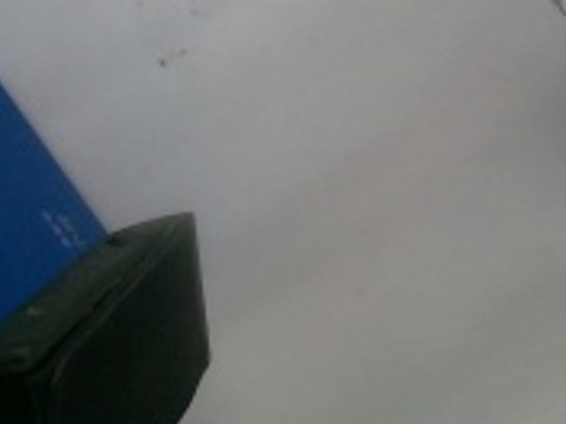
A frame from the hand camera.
quick check: the point at (x=1, y=220) or the point at (x=246, y=255) closer to cam?
Answer: point at (x=1, y=220)
If I'm looking through this camera, how far away is the point at (x=429, y=258)? (Unit: centimeters) Just the number.
Answer: 24.9
Compute the norm of the vector from the point at (x=278, y=171) to the point at (x=36, y=390). (Unit: centimeters) Just the number.
Answer: 19.1
In terms of distance to the camera, which is greater: the point at (x=426, y=104) or the point at (x=36, y=390)?
Answer: point at (x=426, y=104)
Find the distance between the point at (x=352, y=130) and the camera. (Unit: centimeters) Just the number.
Answer: 25.1
How much distance separates the camera from the point at (x=278, y=171)? (Unit: centimeters) Just the number.
Answer: 25.6
